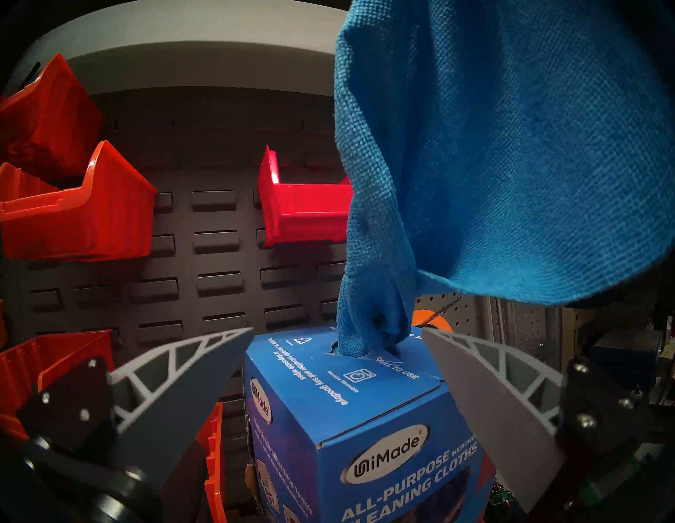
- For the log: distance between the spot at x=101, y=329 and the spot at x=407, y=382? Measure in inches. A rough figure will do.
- 13 inches.
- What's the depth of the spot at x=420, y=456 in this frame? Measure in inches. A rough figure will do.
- 5 inches.
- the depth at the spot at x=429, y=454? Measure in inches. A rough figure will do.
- 5 inches.
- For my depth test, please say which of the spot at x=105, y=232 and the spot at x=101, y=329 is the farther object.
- The spot at x=101, y=329.
